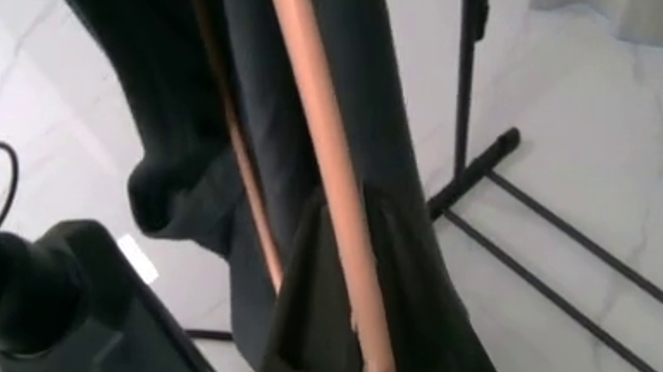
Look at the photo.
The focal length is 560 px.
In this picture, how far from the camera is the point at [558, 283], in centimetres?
~115.9 cm.

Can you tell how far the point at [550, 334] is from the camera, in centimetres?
~110.6 cm.

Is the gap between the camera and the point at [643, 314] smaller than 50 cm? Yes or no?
No.

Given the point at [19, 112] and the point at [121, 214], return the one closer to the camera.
The point at [121, 214].

